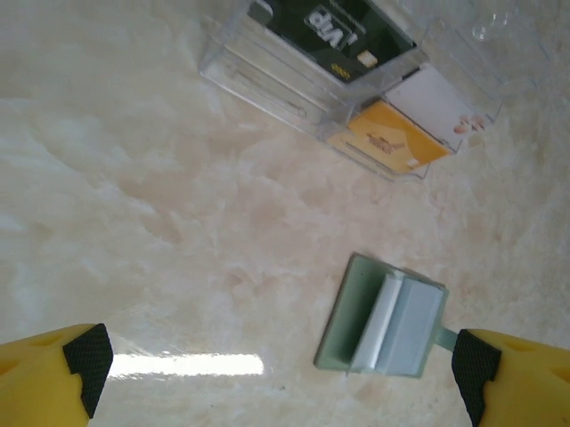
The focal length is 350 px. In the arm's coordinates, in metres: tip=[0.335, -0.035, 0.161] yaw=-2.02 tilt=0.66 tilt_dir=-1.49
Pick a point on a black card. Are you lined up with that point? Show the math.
Black card: at (345, 36)
Going straight down, the gripper lands at: (149, 243)
Offset right in the image ≈ 0.100 m
Offset up in the image ≈ 0.122 m
Image right, in the arm's axes = (cos(yaw), sin(yaw)) = (cos(-2.02), sin(-2.02)) = (-0.434, -0.901)
Image up, in the arm's axes = (-sin(yaw), cos(yaw)) = (0.901, -0.434)
Move = offset right * image right + offset up * image up = 0.100 * (-0.434, -0.901) + 0.122 * (0.901, -0.434) = (0.067, -0.143) m
New position = tip + move = (0.335, -0.035) + (0.067, -0.143) = (0.402, -0.178) m
Length of the move = sqrt(0.067^2 + (-0.143)^2) = 0.158 m
Lined up (within 0.02 m)? 0.158 >= 0.02, so no
